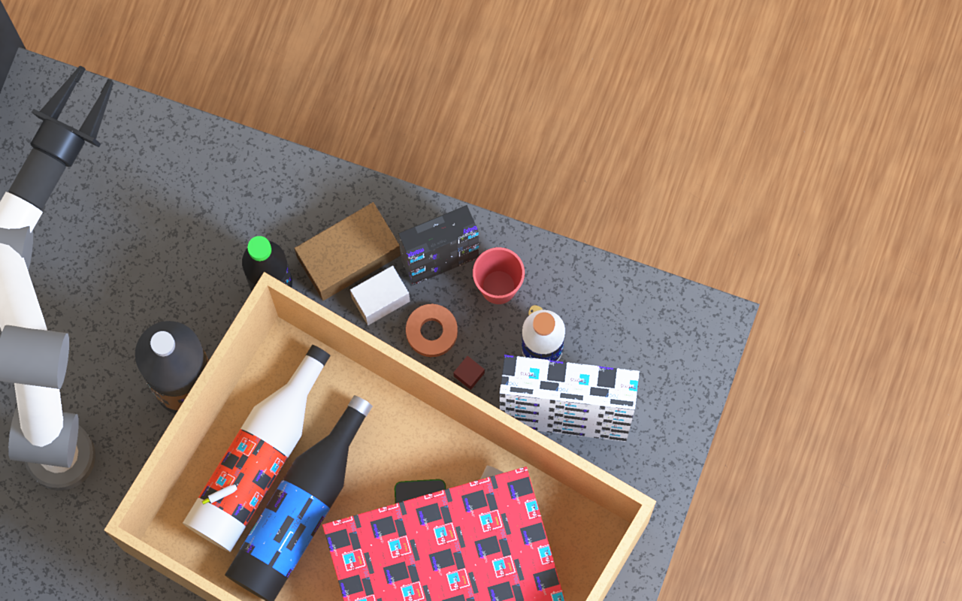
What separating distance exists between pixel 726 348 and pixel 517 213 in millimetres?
862

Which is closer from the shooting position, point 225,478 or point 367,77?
point 225,478

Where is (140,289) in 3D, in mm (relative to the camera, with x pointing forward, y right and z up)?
(4476, -474, 15)

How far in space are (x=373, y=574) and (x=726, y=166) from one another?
49.72 inches

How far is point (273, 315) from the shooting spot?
173.95 inches

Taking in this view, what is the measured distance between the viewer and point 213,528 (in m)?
4.331

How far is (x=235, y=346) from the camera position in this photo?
4279 mm

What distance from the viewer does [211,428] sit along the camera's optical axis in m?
4.434

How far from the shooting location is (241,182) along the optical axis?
4506 millimetres

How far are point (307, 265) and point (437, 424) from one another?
0.283 metres

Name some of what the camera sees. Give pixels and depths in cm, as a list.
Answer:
- bottle (255, 457): 434.9 cm

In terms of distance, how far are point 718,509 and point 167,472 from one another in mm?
1162

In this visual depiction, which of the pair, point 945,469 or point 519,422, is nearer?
point 519,422

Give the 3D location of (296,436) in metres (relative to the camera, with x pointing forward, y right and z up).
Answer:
(4.377, -0.251, -0.185)

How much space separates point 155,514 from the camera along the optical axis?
4407mm

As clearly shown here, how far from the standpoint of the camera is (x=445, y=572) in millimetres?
4280

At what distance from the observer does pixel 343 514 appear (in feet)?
14.466

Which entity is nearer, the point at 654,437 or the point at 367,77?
the point at 654,437
